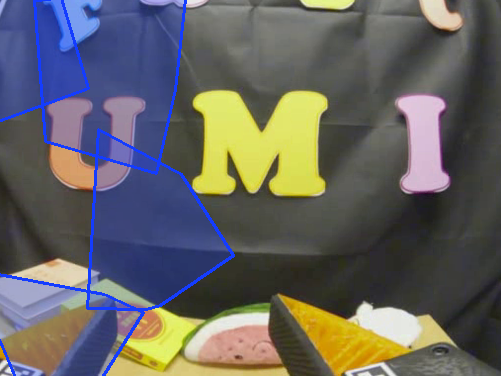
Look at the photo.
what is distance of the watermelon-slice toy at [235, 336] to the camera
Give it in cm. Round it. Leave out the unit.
55
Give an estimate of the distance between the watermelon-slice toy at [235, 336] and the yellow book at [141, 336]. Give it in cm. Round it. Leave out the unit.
19
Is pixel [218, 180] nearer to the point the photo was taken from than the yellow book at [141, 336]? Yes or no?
No
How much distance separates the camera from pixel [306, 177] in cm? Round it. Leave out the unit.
83
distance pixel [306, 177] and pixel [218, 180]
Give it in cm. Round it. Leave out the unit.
24
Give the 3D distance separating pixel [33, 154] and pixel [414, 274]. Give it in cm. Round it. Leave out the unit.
127
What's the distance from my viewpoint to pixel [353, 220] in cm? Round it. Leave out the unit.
83
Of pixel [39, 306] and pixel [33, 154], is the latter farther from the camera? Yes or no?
Yes
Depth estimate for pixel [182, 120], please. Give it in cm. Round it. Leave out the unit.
84
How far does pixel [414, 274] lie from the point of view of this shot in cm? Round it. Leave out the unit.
85
